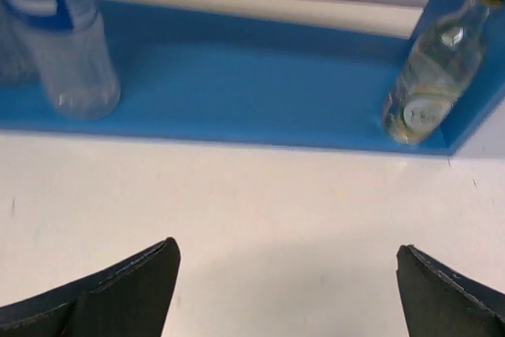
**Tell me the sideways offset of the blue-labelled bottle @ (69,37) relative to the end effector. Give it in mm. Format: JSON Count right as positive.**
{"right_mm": -171}

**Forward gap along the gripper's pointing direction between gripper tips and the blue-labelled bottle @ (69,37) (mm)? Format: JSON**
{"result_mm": 195}

